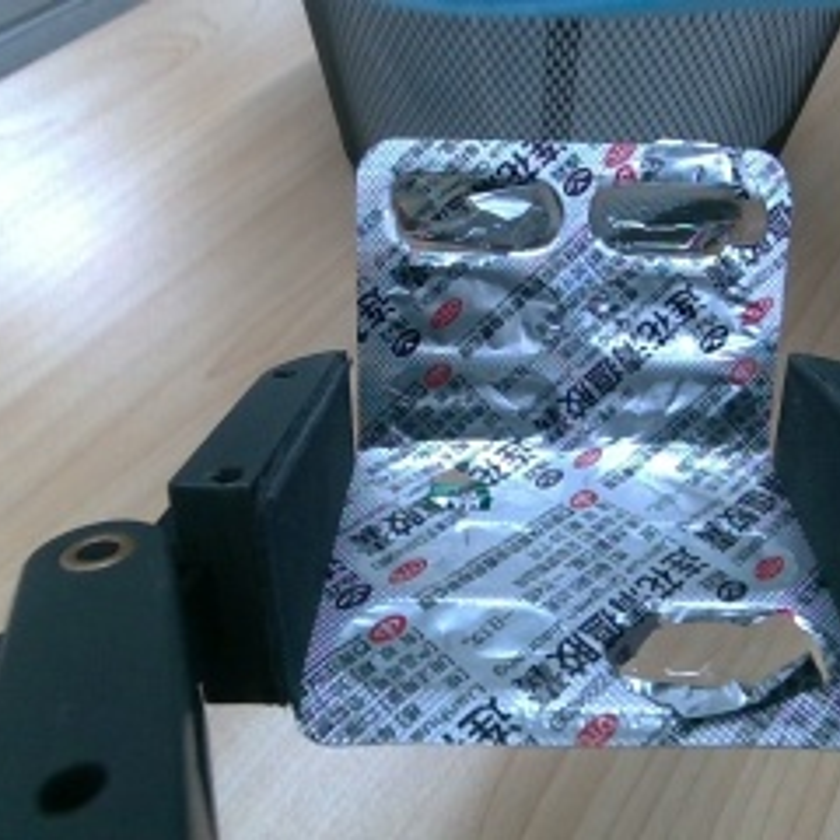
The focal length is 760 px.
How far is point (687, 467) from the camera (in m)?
0.121
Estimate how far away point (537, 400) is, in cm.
12.6
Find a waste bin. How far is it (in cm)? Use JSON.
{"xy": [565, 68], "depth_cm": 21.3}
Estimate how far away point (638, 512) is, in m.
0.111
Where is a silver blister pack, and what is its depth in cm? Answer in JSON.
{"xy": [572, 474], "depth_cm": 12.0}
